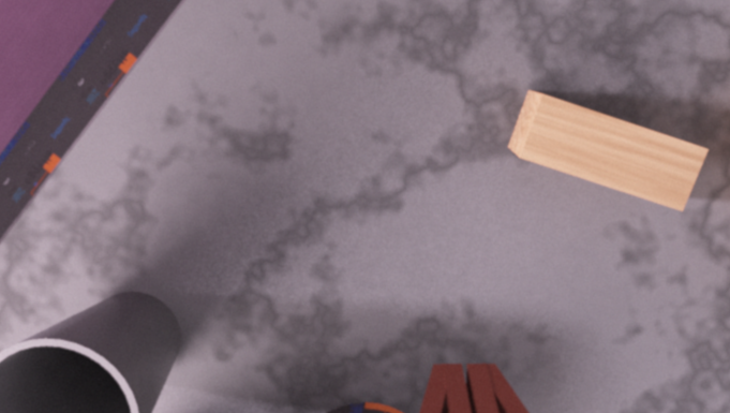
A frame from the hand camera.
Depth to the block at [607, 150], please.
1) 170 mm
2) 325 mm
2) 325 mm
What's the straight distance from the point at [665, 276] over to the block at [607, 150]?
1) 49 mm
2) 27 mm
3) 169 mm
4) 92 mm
4) 92 mm
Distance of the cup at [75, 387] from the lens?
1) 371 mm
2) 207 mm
1) 371 mm
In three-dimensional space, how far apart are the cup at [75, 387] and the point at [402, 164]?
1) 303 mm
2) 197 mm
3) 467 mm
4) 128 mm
2) 197 mm
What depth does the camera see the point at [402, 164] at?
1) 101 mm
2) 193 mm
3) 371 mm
3) 371 mm
